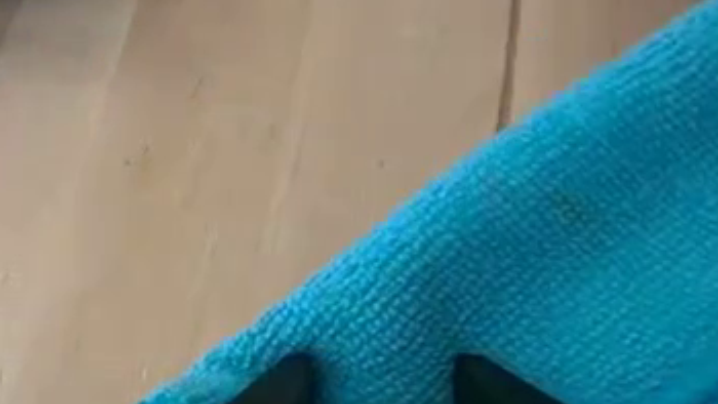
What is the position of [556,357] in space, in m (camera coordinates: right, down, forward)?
(0.030, 0.024, 0.100)

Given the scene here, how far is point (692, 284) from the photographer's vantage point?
0.10 metres

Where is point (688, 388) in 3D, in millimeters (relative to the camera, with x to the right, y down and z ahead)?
(49, 28, 98)

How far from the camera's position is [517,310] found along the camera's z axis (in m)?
0.10

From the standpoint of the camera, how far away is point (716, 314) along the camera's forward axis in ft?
0.33

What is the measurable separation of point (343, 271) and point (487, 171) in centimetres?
2.8

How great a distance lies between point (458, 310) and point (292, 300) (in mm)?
25

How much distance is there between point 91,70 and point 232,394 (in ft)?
0.23

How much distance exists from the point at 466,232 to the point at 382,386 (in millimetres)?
26

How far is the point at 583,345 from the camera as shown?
100 millimetres

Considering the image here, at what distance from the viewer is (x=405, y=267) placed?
0.10m

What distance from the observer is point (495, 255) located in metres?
0.10

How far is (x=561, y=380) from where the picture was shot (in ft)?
0.32

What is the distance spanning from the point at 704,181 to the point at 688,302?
0.02m

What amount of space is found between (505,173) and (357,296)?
3.0 centimetres

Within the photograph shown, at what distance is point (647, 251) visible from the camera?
0.11 metres

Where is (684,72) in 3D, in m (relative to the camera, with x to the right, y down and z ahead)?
(0.052, -0.020, 0.112)

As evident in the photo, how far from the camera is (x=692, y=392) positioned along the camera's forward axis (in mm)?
98
